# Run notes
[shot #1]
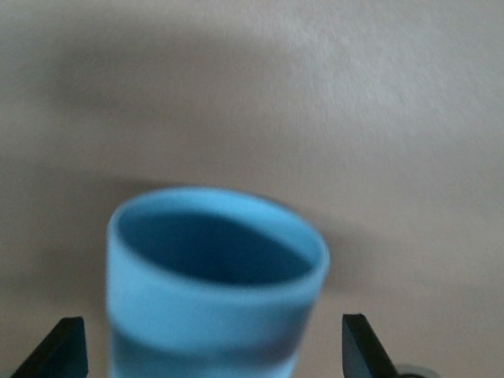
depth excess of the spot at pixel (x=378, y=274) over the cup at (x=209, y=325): 7.2 cm
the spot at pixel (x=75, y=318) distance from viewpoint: 14.7 cm
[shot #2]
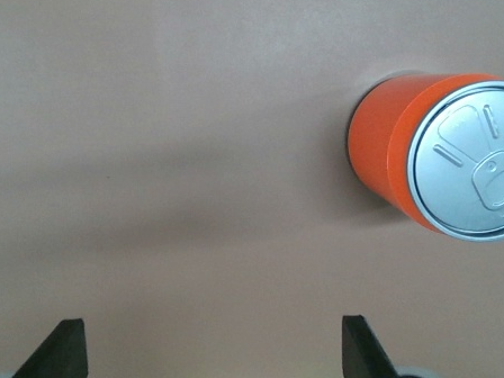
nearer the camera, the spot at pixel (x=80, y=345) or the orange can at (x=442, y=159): the spot at pixel (x=80, y=345)
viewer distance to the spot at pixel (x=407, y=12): 59.0 cm
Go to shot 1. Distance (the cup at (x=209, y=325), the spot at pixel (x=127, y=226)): 5.3 cm
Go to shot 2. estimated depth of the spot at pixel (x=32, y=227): 65.0 cm
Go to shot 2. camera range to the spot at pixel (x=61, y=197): 64.0 cm
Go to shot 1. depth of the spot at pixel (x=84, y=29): 16.8 cm
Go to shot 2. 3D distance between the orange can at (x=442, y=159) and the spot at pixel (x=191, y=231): 37.2 cm
